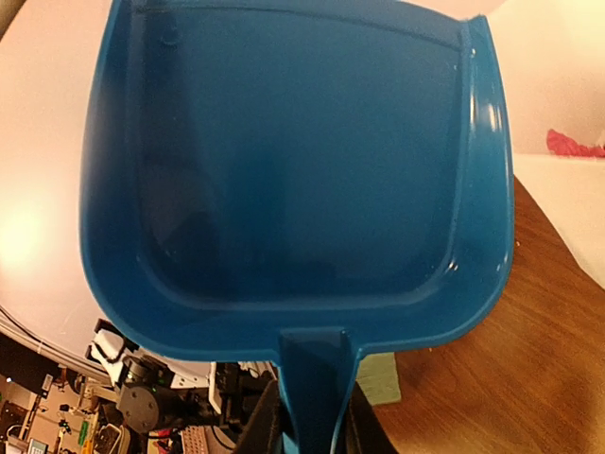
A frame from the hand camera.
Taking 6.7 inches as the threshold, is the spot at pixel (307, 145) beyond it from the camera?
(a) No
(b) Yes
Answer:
(a) No
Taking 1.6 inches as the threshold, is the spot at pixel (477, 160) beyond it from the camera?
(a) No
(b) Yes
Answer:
(b) Yes
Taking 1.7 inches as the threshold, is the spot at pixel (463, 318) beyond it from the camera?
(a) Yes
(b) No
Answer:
(a) Yes
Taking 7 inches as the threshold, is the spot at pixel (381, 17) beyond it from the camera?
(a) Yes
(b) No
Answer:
(b) No
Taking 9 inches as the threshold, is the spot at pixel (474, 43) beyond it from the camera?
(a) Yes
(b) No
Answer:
(b) No
